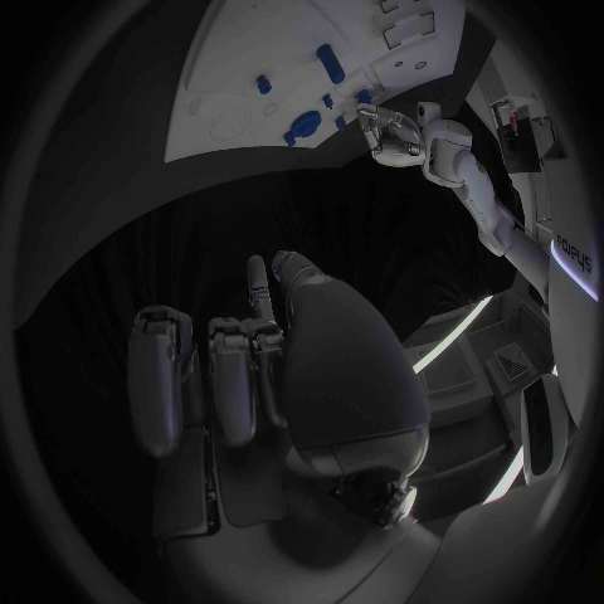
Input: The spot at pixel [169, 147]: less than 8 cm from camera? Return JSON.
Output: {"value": false}
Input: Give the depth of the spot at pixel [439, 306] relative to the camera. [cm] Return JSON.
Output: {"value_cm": 113.2}
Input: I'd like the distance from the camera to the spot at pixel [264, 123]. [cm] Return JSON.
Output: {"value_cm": 22.2}
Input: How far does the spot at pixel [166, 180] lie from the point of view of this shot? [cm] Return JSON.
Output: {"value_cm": 21.0}
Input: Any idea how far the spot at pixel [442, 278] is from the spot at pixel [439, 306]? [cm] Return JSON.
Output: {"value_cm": 22.1}
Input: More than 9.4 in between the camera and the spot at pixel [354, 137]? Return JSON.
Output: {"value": true}
